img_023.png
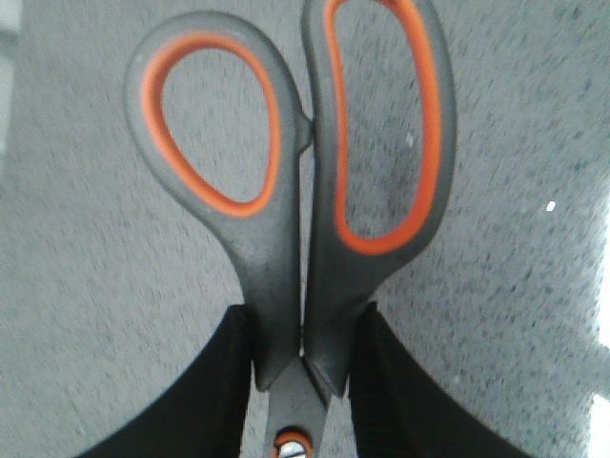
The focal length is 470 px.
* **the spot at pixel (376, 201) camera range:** 311 mm
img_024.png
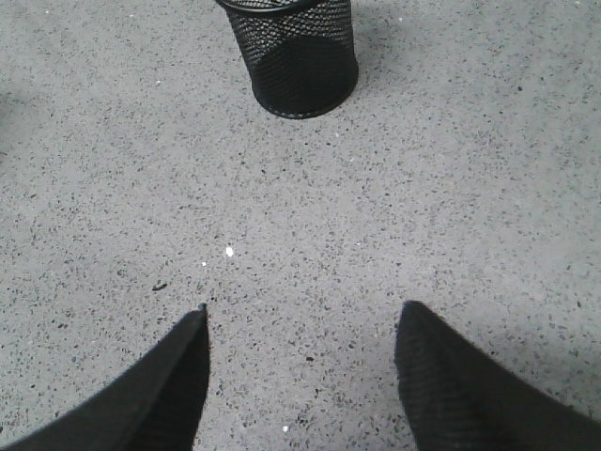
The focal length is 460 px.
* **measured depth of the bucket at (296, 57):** 296 mm
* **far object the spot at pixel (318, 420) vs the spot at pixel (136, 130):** The spot at pixel (136, 130)
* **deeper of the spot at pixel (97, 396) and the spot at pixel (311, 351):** The spot at pixel (311, 351)
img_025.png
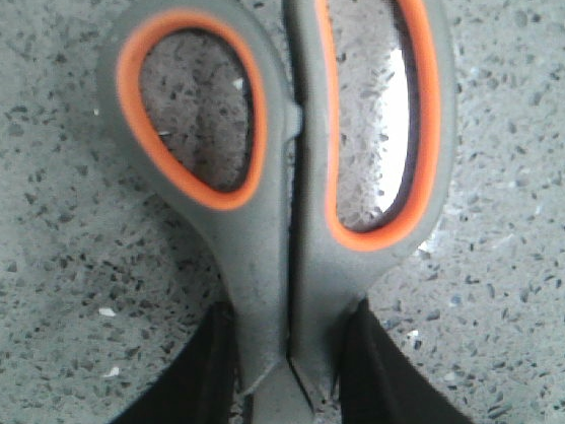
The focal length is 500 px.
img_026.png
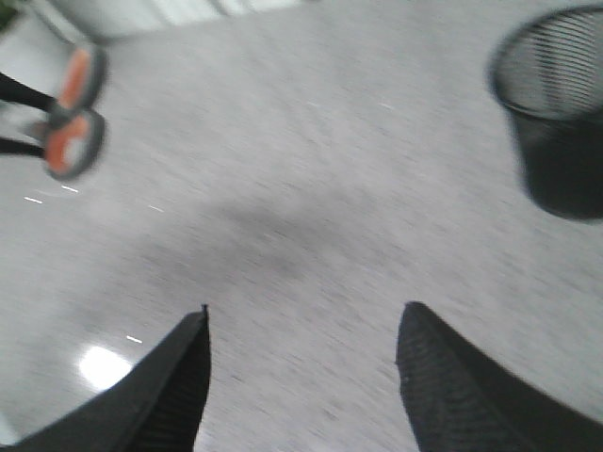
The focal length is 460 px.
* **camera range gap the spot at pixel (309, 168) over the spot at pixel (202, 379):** 363 mm
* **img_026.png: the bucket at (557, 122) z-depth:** 246 mm
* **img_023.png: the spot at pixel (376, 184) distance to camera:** 312 mm
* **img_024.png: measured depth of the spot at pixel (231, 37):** 385 mm
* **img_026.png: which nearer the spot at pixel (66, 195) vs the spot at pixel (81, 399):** The spot at pixel (81, 399)
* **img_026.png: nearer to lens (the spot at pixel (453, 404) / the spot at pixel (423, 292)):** The spot at pixel (453, 404)
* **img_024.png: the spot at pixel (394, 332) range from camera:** 254 mm
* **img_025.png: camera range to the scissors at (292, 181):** 119 mm
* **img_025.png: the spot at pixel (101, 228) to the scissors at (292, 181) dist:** 48 mm
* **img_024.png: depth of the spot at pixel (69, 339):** 281 mm
